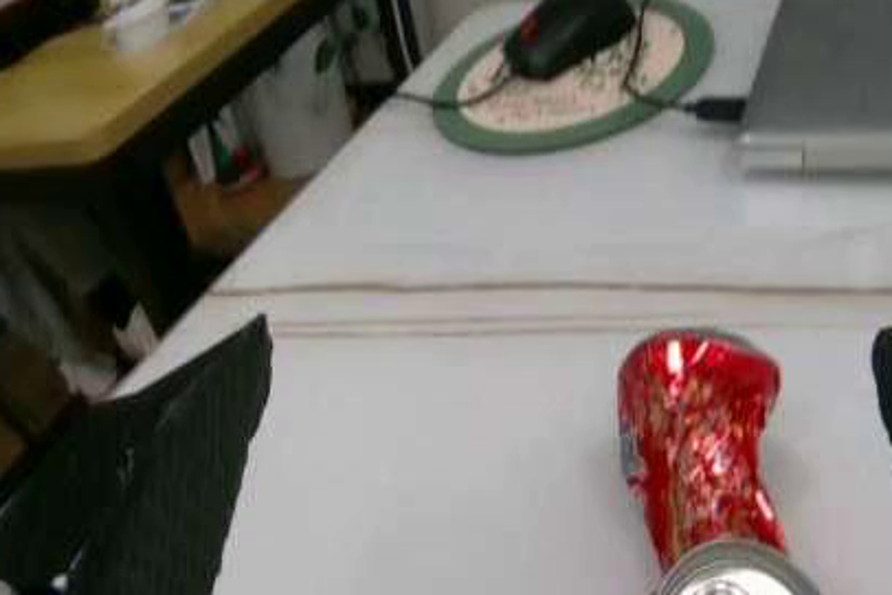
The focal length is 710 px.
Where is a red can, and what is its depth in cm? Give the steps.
Position in the image: (695, 387)
Endpoints: (622, 452), (756, 446)
Apparent span = √((756 − 622)² + (452 − 446)²) = 134 px
Actual span ≈ 4.7 cm
Depth = focal length × actual span ÷ apparent span = 710 × 4.7 ÷ 134 = 24.9 cm
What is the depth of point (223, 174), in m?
2.66
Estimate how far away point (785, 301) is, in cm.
32.1
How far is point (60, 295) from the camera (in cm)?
162.1
